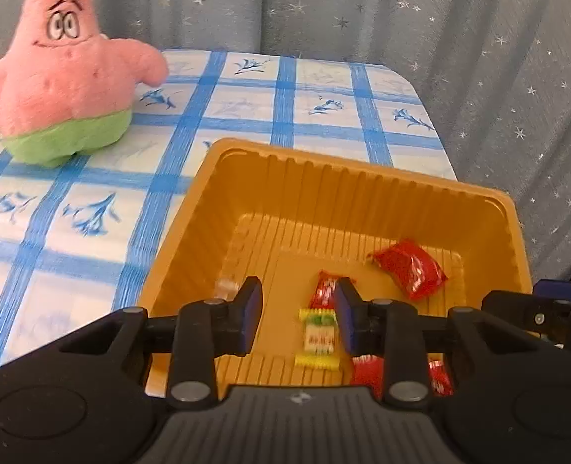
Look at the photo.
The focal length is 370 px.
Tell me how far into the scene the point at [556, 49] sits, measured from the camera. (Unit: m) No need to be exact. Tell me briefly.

The point at [556, 49] has a depth from the camera of 0.56 m.

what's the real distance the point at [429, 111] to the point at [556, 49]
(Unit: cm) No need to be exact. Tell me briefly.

The point at [429, 111] and the point at [556, 49] sit about 34 cm from each other.

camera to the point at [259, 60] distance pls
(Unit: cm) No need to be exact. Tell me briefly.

Seen from the camera, the point at [259, 60] lies at a depth of 56 cm.

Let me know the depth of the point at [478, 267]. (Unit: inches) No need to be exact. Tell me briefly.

The point at [478, 267] sits 12 in from the camera.

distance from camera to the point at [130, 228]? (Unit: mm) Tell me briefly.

Seen from the camera, the point at [130, 228] lies at a depth of 329 mm.

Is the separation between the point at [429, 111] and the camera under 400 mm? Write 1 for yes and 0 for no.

0

